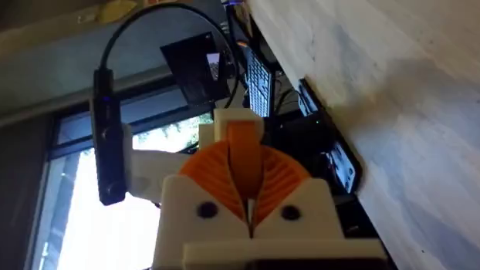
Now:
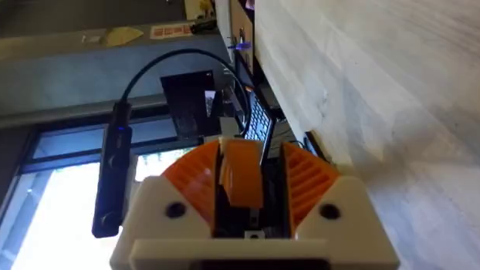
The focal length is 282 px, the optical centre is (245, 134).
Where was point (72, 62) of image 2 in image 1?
[73, 45]
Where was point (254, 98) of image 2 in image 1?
[250, 53]
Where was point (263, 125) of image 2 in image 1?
[264, 80]
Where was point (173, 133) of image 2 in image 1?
[183, 103]
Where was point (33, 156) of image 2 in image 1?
[58, 142]
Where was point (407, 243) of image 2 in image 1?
[400, 175]
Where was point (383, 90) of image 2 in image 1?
[362, 19]
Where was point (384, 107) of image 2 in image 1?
[365, 38]
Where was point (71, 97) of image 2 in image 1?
[80, 81]
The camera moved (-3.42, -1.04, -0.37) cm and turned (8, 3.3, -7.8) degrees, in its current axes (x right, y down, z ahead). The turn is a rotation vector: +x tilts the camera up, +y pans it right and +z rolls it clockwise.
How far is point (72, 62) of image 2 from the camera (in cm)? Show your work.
Same point in image 1: (73, 45)
Lens distortion: small
Corrected for the turn = (73, 45) rotated by (-8, -3.3, 7.8) degrees = (69, 61)
Disparity in x = 69 − 72 = -3 px, too small to triangulate
Depth by eye ≈ 309.0 cm
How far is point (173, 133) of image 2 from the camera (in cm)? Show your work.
Same point in image 1: (183, 103)
Lens distortion: small
Corrected for the turn = (183, 103) rotated by (-8, -3.3, 7.8) degrees = (168, 133)
Disparity in x = 168 − 173 = -5 px, too small to triangulate
Depth by eye ≈ 362.2 cm
